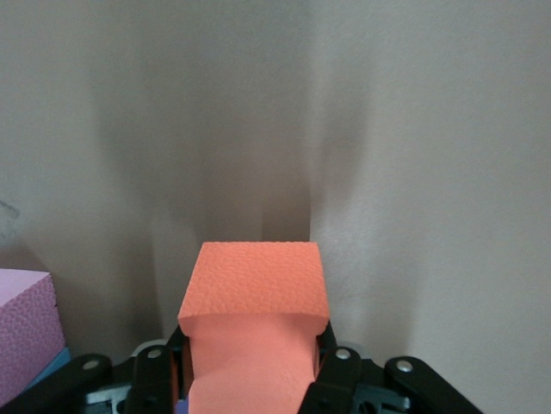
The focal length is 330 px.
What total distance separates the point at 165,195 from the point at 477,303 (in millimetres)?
200

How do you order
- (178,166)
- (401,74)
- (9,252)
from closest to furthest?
(401,74), (178,166), (9,252)

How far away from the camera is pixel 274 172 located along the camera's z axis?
187 mm

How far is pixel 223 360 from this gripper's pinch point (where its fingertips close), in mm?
37

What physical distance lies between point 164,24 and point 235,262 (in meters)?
0.124

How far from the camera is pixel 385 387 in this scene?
0.106 metres

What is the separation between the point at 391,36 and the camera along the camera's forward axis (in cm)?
16.2

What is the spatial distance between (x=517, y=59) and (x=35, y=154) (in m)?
0.263

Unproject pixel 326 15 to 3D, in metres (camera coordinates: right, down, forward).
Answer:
(0.024, -0.094, 0.161)

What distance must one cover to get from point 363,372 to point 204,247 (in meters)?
0.085

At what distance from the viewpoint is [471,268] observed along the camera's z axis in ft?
0.649

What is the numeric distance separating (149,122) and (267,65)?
0.071 meters

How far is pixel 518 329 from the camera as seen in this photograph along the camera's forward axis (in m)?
0.209

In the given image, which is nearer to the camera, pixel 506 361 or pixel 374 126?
pixel 374 126

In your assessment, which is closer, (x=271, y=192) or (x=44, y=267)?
(x=271, y=192)

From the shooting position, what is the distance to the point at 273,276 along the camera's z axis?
0.458 feet

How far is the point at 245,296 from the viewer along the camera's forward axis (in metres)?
0.130

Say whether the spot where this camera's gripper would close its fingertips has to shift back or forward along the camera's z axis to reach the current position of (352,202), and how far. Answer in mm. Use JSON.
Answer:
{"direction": "forward", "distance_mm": 25}

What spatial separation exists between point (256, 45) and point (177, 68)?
0.139 feet

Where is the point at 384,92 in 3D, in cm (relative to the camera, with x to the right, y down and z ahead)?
(5.4, -6.0, 17.0)

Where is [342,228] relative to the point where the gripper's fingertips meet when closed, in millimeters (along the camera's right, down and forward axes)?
(48, -52, 31)

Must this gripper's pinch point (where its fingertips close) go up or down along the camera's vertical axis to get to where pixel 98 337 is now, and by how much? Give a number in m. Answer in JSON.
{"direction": "down", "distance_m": 0.026}

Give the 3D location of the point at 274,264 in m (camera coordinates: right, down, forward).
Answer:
(-0.002, 0.023, 0.146)

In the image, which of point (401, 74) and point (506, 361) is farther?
point (506, 361)

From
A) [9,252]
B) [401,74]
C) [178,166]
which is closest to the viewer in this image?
[401,74]

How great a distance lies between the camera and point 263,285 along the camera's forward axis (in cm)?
13.5

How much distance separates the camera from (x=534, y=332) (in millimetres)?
209
